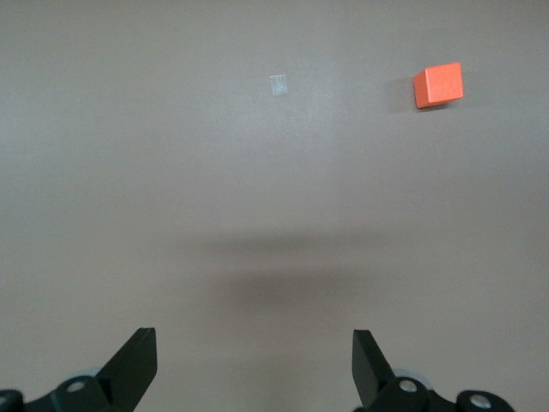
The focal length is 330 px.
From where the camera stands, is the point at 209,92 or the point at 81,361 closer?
the point at 209,92

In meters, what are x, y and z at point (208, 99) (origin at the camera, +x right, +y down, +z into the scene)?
(-0.109, -0.176, 0.528)

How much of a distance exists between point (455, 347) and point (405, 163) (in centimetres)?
32.7

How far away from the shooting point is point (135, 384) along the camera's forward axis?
128mm

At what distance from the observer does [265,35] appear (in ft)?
1.678

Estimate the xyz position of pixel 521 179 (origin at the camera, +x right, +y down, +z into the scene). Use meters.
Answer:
(0.389, -0.048, 0.523)

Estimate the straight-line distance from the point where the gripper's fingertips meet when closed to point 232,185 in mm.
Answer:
399

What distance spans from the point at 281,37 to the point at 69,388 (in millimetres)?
525

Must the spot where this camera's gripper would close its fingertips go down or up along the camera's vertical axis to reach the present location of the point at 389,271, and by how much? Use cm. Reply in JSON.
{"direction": "down", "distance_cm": 4.1}

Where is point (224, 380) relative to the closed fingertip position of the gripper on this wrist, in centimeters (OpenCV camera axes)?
(-8.4, 24.4, 42.8)

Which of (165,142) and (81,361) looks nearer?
(165,142)

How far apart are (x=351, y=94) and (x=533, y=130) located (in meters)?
0.289

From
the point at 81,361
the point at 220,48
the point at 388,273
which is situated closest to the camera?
the point at 220,48

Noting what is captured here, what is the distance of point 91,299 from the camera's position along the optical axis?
1.912 ft

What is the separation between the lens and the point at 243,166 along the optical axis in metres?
0.540

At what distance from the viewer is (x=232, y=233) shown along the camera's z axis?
55.6cm

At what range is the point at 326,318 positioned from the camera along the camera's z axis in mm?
567

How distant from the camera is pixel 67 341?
1.952 ft

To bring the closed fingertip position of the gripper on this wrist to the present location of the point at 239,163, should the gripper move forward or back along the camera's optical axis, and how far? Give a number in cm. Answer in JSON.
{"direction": "forward", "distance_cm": 37.5}

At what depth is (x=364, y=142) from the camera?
527 millimetres

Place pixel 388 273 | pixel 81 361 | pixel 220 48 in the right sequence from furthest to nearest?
pixel 81 361 → pixel 388 273 → pixel 220 48

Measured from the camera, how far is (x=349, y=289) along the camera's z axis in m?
0.559

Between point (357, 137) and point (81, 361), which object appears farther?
point (81, 361)

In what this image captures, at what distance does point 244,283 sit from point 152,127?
0.981 ft

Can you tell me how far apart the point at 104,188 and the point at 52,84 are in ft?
0.605

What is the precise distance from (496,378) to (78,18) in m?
0.912

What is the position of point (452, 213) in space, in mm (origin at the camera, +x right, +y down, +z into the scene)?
(284, 6, 535)
